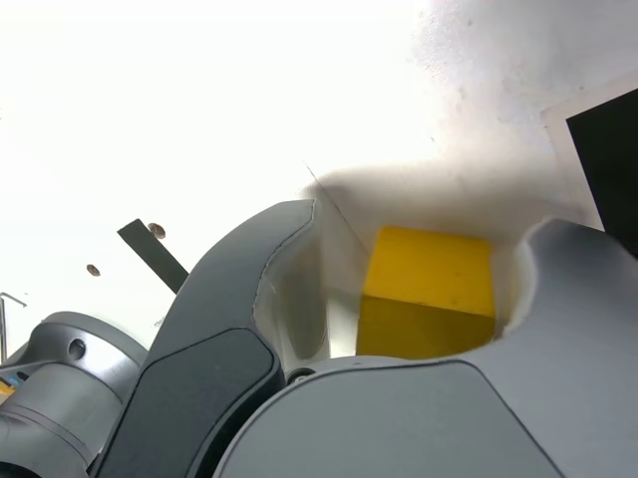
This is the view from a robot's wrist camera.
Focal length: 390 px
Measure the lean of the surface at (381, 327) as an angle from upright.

81 deg

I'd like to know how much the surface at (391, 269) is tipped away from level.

89 deg

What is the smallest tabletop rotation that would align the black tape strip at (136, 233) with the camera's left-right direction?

53 deg

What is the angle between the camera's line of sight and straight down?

38 deg

